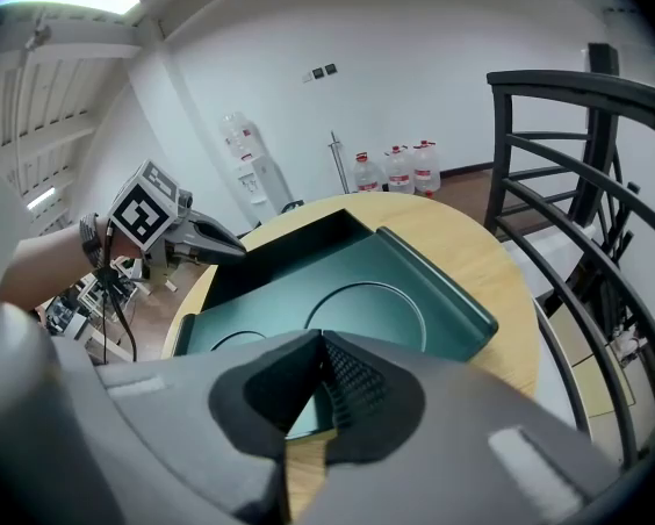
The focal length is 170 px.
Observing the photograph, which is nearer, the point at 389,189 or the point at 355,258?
the point at 355,258

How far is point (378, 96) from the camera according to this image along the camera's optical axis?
1111 millimetres

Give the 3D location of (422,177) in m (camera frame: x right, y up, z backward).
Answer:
(0.919, 0.805, -1.452)

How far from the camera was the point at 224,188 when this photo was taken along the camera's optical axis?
1.527 metres

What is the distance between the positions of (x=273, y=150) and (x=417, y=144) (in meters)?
1.394

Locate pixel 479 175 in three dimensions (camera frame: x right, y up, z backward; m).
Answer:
(1.724, 0.934, -1.474)

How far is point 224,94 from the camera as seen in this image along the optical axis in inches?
40.49

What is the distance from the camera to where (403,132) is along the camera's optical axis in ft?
4.324

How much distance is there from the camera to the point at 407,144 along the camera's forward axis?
1.386 meters

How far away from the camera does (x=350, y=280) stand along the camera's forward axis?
0.149 meters

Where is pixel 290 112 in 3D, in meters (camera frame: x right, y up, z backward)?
(-0.321, 1.331, -1.213)

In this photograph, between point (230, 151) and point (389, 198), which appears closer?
point (389, 198)

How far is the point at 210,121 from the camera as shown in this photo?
1176 millimetres

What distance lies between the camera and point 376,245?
0.526 feet

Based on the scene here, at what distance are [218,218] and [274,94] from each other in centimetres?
141.9

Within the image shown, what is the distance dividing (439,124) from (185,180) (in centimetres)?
265.6

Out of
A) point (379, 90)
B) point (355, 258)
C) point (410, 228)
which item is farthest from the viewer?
point (379, 90)

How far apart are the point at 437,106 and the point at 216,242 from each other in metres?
2.033

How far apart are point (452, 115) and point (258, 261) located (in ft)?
6.898

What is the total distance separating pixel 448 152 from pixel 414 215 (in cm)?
187.6

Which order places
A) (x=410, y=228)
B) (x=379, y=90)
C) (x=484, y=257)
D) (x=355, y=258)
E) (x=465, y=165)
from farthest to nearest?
(x=465, y=165) > (x=379, y=90) > (x=410, y=228) > (x=484, y=257) > (x=355, y=258)

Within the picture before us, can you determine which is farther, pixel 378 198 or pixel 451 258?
pixel 378 198

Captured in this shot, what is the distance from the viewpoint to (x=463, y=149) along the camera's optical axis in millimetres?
1351
